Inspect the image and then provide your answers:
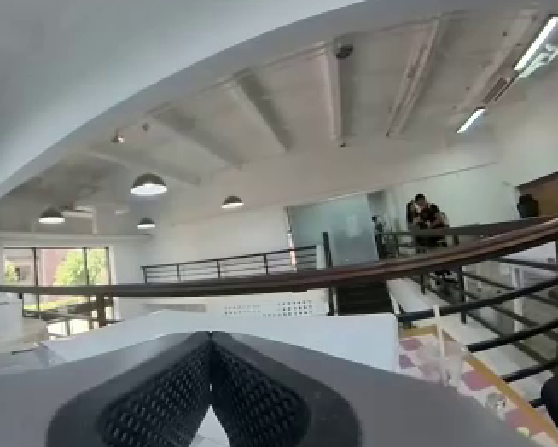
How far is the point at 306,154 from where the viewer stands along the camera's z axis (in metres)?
6.415

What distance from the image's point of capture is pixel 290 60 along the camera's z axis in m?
3.367

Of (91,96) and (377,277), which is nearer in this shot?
(377,277)

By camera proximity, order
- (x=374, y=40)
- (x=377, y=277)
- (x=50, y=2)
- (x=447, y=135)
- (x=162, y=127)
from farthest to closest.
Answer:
(x=447, y=135) > (x=162, y=127) > (x=374, y=40) > (x=50, y=2) > (x=377, y=277)

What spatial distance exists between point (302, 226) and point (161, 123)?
4.380 meters

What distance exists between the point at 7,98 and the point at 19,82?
372mm

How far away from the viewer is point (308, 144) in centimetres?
645.3

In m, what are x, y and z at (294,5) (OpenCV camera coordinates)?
(0.128, -1.035, 1.025)

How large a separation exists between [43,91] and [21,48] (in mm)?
778

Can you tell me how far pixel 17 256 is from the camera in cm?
383.6

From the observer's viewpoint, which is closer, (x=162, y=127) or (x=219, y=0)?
(x=219, y=0)

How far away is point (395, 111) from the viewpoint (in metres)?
4.993

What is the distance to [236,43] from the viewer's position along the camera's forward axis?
1.083 m

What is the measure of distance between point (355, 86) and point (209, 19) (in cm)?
369.9

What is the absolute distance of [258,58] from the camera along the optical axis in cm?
121.0

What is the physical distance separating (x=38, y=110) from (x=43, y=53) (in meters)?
0.771

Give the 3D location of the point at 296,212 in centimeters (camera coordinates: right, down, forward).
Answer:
(45.5, -28.7, 693.1)

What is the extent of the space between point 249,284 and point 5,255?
19.904 feet

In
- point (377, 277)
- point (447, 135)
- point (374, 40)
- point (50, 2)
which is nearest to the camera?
point (377, 277)

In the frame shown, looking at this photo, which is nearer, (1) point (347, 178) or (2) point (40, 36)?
(2) point (40, 36)

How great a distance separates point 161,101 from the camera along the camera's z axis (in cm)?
136.4

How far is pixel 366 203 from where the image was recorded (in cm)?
659.7

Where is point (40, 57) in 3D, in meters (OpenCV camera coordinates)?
(-2.417, -1.765, 1.629)
